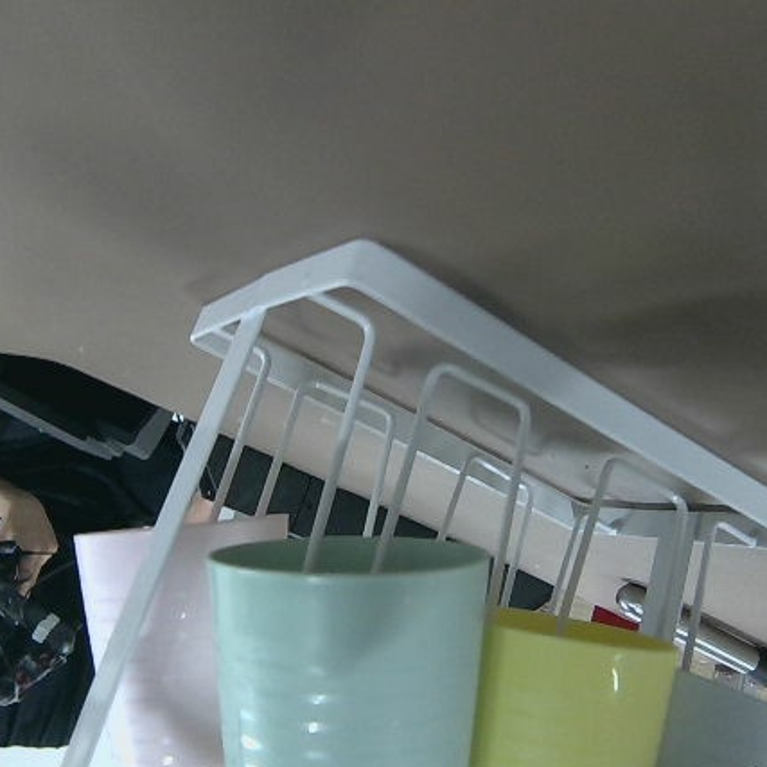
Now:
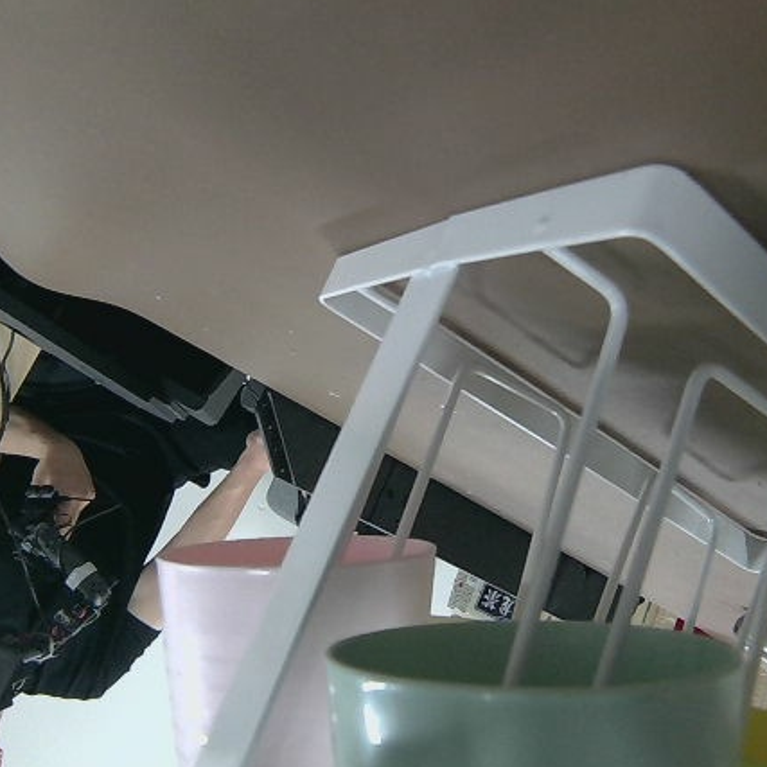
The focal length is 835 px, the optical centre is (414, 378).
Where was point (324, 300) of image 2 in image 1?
[194, 340]
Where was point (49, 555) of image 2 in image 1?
[9, 614]
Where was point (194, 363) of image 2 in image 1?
[124, 406]
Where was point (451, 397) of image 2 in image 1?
[296, 402]
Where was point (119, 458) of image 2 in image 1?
[74, 508]
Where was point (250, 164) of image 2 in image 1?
[124, 246]
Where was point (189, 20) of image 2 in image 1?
[61, 160]
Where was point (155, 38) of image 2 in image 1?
[41, 170]
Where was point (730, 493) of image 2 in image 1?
[542, 466]
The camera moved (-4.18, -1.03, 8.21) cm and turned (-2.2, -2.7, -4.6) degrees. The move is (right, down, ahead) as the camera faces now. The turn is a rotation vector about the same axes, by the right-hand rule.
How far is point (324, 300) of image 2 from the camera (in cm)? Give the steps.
Match in image 1: (194, 340)
Lens distortion: small
Corrected for the turn = (194, 340) rotated by (2.2, 2.7, 4.6) degrees = (240, 293)
Disparity in x = 240 - 324 = -84 px
Pixels from centre = 240 - 414 = -174 px
Depth = (focal length × move right - pixels from centre × move ahead) / disparity = (835 × (-4.18) - (-174) × 8.21) / (-84) = (-3490.3 - (-1428.54)) / (-84) = -2061.76 / (-84) = 24.5 cm
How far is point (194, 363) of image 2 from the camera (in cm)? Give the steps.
Match in image 1: (124, 406)
Lens distortion: small
Corrected for the turn = (124, 406) rotated by (2.2, 2.7, 4.6) degrees = (167, 352)
Disparity in x = 167 - 194 = -27 px
Pixels from centre = 167 - 414 = -247 px
Depth = (focal length × move right - pixels from centre × move ahead) / disparity = (835 × (-4.18) - (-247) × 8.21) / (-27) = (-3490.3 - (-2027.87)) / (-27) = -1462.43 / (-27) = 54.2 cm
